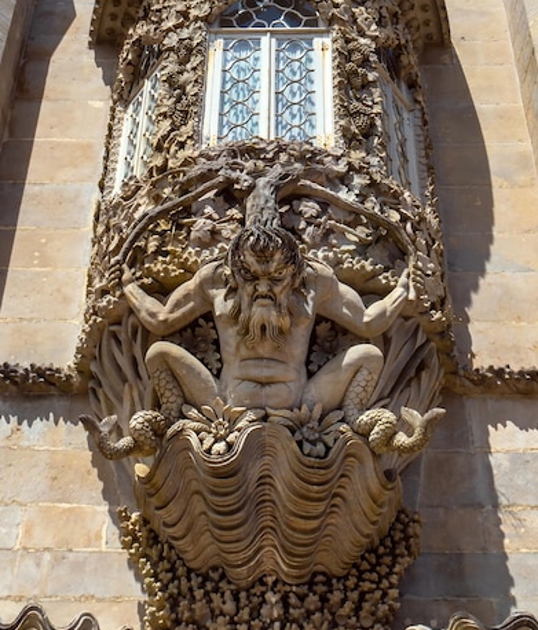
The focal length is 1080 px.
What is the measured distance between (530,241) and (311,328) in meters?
2.81

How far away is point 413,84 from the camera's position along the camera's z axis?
979cm

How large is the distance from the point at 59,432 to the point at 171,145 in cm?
234

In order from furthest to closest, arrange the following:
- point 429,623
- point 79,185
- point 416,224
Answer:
1. point 79,185
2. point 416,224
3. point 429,623

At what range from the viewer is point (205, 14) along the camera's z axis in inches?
365

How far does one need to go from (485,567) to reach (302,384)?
173 cm

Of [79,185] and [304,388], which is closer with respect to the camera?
[304,388]

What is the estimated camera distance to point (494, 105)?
399 inches

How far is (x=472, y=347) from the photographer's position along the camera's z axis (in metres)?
8.30

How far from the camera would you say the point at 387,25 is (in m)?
9.73

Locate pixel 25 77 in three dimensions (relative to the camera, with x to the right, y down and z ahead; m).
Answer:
(-2.34, -2.28, 10.40)

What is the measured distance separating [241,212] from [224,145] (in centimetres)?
73

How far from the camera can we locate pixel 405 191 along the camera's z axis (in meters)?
8.20

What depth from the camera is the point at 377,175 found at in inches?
314

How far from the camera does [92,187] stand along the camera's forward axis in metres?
9.38

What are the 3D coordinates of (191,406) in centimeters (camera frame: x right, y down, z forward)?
(-49, 58, 684)

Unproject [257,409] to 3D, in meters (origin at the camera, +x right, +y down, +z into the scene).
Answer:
(-0.07, 0.57, 6.57)

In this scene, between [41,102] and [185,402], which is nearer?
[185,402]

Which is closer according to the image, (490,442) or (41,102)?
(490,442)

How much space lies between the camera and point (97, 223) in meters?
8.75

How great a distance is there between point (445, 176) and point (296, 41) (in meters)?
1.76

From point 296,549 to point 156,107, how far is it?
13.2ft

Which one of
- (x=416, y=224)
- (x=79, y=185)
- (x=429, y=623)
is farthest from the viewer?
(x=79, y=185)
